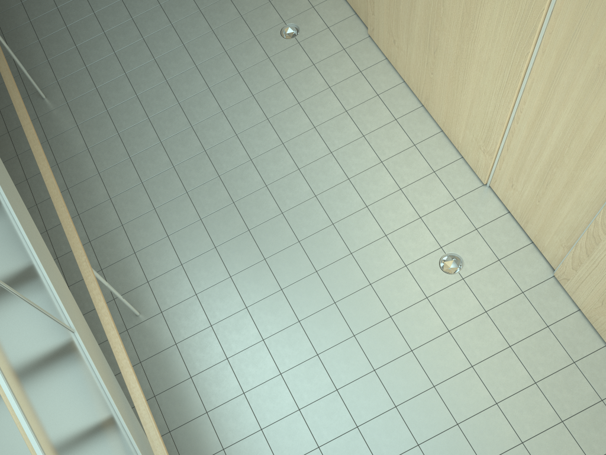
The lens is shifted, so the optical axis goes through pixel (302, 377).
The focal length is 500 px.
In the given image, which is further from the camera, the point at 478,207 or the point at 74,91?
the point at 74,91

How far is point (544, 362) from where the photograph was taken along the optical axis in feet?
12.1

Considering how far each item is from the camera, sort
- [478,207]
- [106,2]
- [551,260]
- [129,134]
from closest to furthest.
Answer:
[551,260] → [478,207] → [129,134] → [106,2]

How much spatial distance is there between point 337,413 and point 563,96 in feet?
8.01

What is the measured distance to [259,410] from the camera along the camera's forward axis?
152 inches

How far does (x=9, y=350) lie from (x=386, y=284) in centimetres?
276

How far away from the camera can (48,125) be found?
194 inches

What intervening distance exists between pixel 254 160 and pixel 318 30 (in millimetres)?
1557

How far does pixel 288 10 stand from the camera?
4.97 meters

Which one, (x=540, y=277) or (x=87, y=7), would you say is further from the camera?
(x=87, y=7)

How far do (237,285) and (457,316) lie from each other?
1.78 meters

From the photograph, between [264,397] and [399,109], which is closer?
[264,397]

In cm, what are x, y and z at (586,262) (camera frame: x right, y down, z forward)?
(194, -79, 343)

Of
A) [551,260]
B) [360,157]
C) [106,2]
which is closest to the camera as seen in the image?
[551,260]

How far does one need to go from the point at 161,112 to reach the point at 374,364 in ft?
10.6

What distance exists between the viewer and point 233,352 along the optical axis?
158 inches

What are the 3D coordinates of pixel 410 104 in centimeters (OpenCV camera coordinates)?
(96, -243, 448)

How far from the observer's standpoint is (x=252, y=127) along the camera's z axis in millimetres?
4616

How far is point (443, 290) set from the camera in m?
3.94

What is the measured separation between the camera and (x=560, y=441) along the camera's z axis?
3523mm

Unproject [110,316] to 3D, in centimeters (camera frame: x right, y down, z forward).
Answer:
(-125, -40, 326)

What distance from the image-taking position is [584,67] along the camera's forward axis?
2.72 m

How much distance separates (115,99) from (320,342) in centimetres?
328
